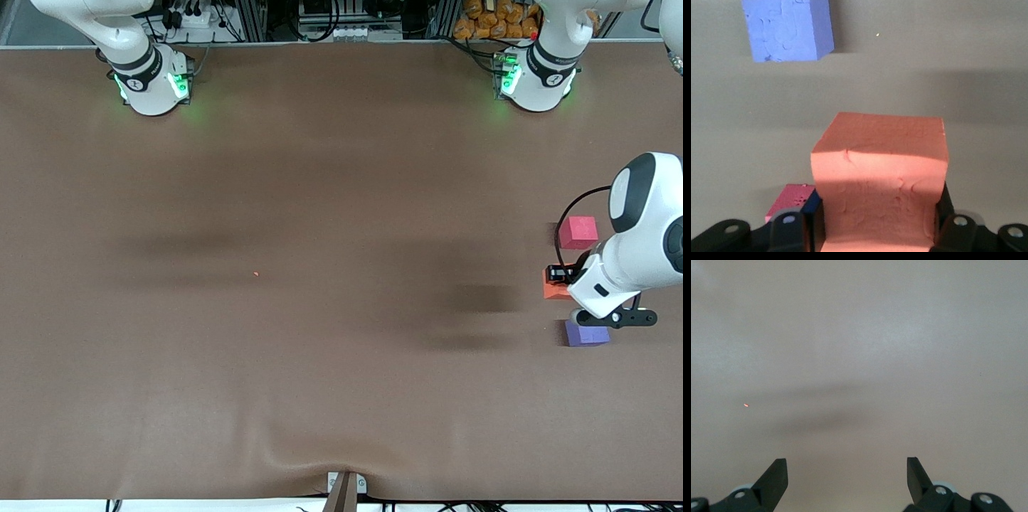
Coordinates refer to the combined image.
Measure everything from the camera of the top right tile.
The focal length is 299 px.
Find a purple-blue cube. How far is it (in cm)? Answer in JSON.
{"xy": [788, 27], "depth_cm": 26.3}
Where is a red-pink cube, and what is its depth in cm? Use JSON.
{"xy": [789, 201], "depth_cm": 35.9}
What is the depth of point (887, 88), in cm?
33.8
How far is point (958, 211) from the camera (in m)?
0.387
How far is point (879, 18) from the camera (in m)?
0.314
